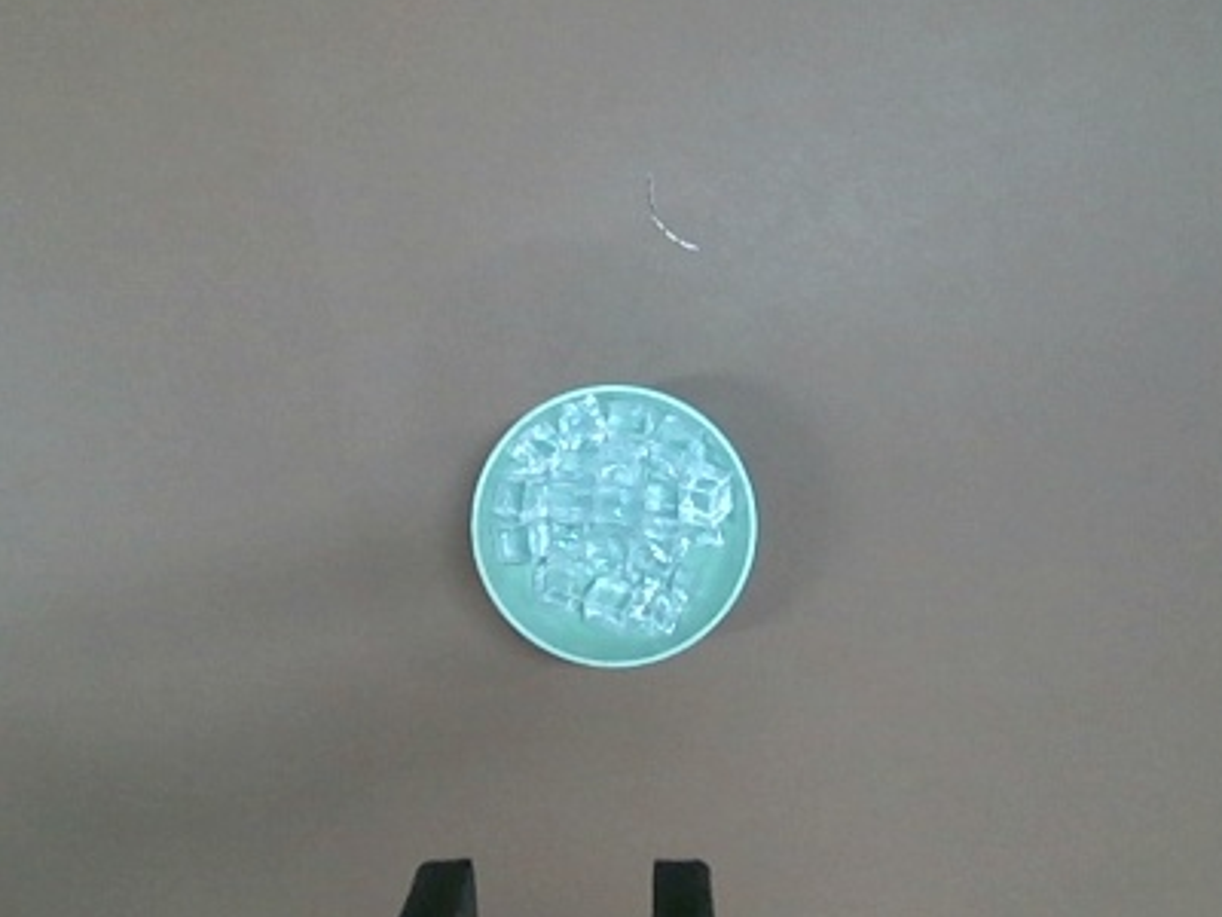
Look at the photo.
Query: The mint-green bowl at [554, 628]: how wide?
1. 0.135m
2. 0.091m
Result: 1
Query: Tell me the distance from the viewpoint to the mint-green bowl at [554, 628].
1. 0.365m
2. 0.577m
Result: 2
